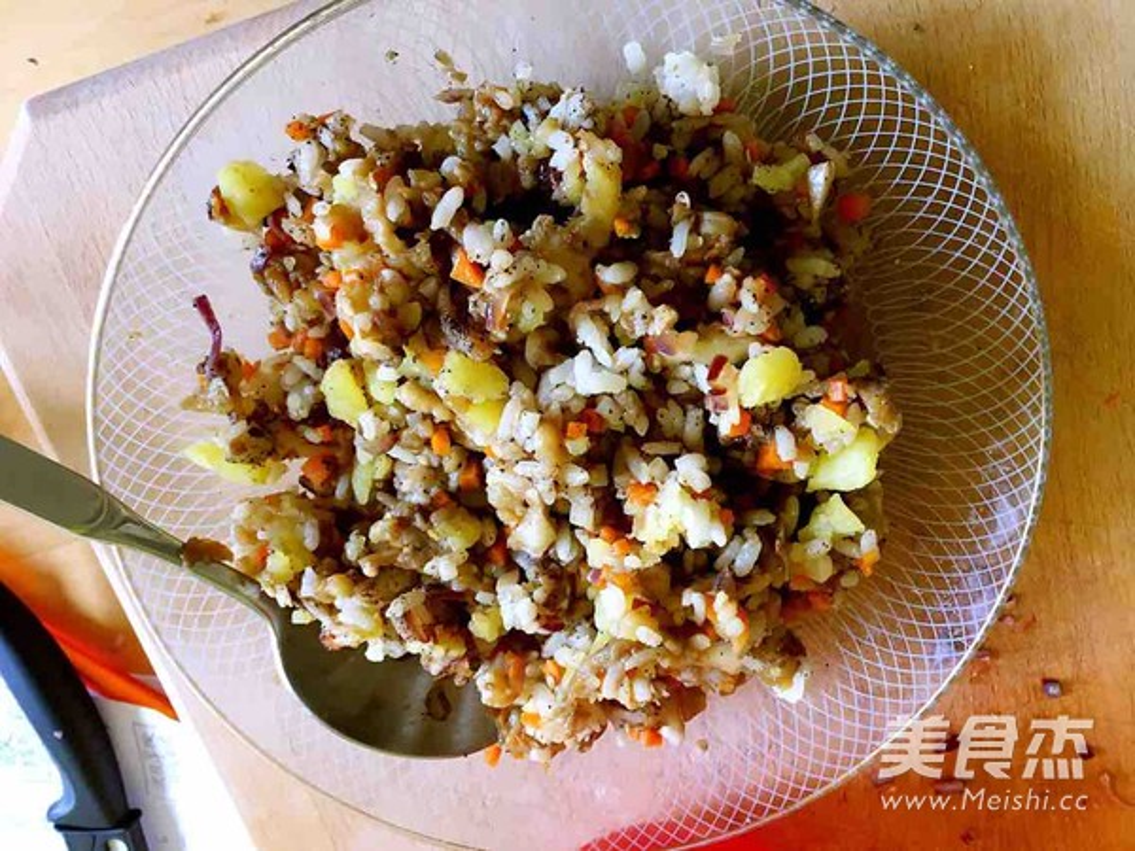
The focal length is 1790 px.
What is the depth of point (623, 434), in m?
0.444
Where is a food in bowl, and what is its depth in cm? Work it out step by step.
Position in the image: (557, 398)
Edge pixels: (222, 171), (852, 585)
Span in the image = √((852 − 222)² + (585 − 171)²) = 754 px
True span ≈ 18.7 cm
Depth = focal length × true span ÷ span in the image = 1790 × 18.7 ÷ 754 = 44.4 cm
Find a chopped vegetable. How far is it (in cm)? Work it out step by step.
Position in the image: (233, 468)
Edge pixels: (186, 451), (279, 477)
Span in the image = √((279 − 186)² + (477 − 451)²) = 97 px
True span ≈ 2.5 cm
Depth = focal length × true span ÷ span in the image = 1790 × 2.5 ÷ 97 = 46.1 cm
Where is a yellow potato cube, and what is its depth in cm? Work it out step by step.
Position in the image: (848, 464)
Edge pixels: (810, 490), (880, 443)
Span in the image = √((880 − 810)² + (490 − 443)²) = 84 px
True span ≈ 2.1 cm
Depth = focal length × true span ÷ span in the image = 1790 × 2.1 ÷ 84 = 44.8 cm
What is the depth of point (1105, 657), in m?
0.510
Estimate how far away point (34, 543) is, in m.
0.557
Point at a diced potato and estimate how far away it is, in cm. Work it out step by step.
Position in the image: (600, 186)
Edge pixels: (598, 243), (602, 140)
Span in the image = √((602 − 598)² + (243 − 140)²) = 103 px
True span ≈ 2.4 cm
Depth = focal length × true span ÷ span in the image = 1790 × 2.4 ÷ 103 = 41.7 cm
